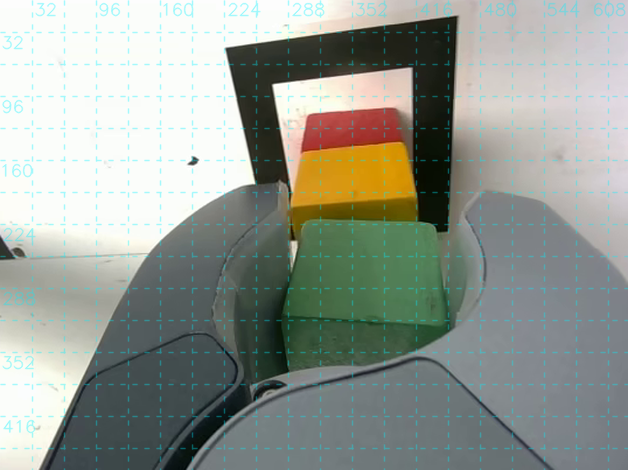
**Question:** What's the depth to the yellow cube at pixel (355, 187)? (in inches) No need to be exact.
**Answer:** Roughly 6 inches.

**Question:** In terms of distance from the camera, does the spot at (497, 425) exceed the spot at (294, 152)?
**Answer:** No.

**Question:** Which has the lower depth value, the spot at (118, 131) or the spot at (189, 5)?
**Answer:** The spot at (189, 5).

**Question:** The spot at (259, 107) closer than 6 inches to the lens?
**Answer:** No.

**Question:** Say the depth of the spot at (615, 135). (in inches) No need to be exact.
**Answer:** Roughly 8 inches.

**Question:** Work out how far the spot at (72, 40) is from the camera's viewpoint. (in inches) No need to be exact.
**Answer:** Roughly 8 inches.

